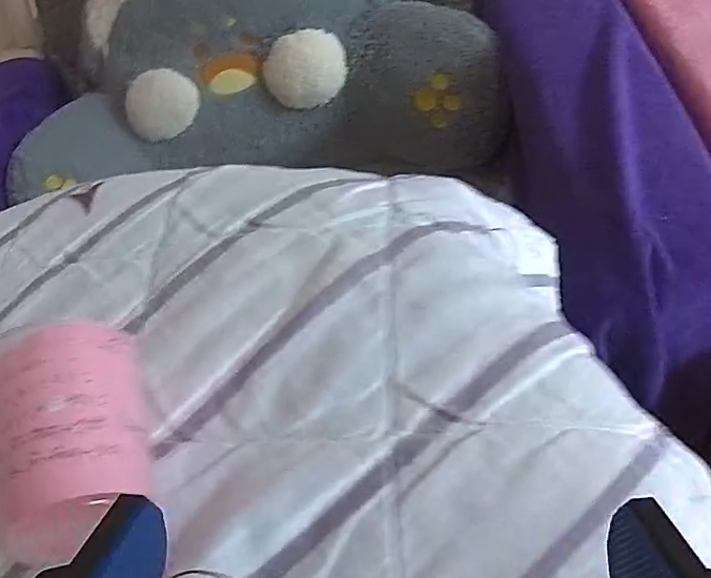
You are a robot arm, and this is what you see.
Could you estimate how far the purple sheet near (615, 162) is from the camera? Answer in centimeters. Roughly 45.6cm from the viewpoint.
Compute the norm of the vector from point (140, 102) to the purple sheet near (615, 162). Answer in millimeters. It comes to 550mm.
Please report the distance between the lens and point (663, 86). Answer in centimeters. It's roughly 51.9cm from the lens.
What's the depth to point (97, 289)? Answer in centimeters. 29.2cm.
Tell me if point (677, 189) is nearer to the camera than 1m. yes
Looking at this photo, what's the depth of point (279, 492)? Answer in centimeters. Depth: 21.1cm.
